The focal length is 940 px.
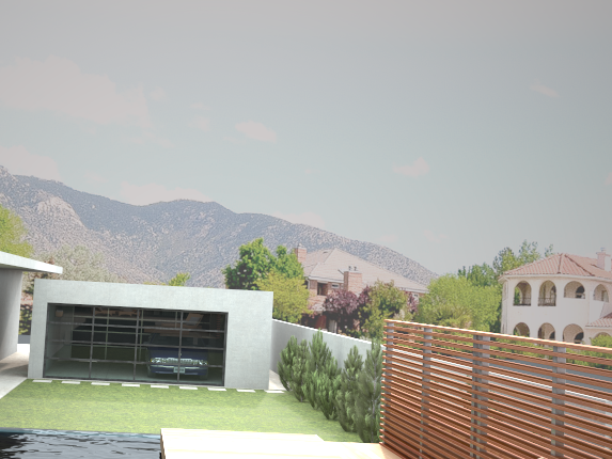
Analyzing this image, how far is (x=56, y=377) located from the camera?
85.6ft

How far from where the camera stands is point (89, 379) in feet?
86.2

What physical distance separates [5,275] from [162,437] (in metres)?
21.3

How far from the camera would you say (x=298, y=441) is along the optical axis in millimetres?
11645

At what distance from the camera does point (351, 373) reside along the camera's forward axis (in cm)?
1912

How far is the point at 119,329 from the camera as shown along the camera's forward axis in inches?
1044

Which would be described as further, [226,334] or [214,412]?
[226,334]

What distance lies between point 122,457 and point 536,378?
5.03 metres

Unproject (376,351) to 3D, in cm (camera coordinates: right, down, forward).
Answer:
(126, 222, 1744)

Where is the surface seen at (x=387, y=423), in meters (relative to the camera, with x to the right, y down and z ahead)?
(1.09, 2.65, 13.18)

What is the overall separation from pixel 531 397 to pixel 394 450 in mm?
4504

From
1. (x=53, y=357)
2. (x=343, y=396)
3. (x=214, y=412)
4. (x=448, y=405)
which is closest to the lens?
(x=448, y=405)

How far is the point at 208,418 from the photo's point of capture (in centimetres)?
1968

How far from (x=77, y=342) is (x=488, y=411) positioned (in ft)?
61.0

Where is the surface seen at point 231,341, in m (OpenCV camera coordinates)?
(-2.15, 3.19, 26.93)

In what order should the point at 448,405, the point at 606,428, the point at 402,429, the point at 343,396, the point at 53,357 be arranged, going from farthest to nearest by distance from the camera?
the point at 53,357 > the point at 343,396 > the point at 402,429 > the point at 448,405 > the point at 606,428

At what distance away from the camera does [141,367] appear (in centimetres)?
2657

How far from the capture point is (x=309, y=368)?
22.7 metres

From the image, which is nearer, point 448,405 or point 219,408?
point 448,405

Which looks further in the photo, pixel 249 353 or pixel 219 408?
pixel 249 353

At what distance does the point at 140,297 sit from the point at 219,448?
1629 centimetres

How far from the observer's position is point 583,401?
7647 mm

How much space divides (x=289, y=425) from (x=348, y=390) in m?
1.46
